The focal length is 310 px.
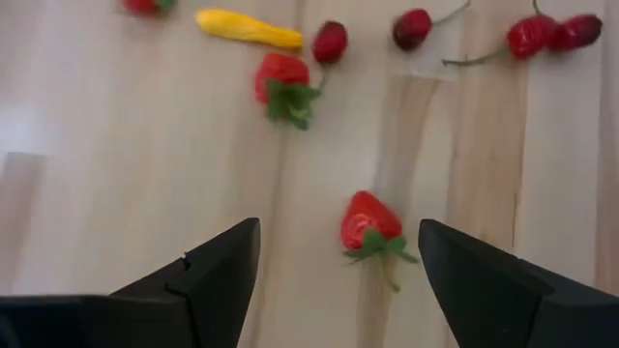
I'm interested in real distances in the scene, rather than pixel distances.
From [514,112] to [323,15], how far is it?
131mm

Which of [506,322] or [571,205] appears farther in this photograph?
[571,205]

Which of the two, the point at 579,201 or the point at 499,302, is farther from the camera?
the point at 579,201

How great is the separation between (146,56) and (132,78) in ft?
0.054

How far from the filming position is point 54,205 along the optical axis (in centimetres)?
18.5

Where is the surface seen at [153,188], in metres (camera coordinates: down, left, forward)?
(0.006, 0.095, 0.186)

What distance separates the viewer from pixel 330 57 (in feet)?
0.596

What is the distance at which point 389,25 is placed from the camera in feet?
0.638

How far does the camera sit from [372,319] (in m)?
0.177

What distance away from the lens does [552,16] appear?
0.193m

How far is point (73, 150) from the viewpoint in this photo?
0.619 feet

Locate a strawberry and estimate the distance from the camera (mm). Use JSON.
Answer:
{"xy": [368, 224], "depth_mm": 155}

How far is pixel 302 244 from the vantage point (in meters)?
0.182

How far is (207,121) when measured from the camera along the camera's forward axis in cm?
18.9

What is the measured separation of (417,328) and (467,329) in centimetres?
10.9

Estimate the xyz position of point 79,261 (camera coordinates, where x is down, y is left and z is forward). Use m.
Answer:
(0.050, 0.137, 0.182)

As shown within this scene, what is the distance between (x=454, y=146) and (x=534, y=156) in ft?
0.158
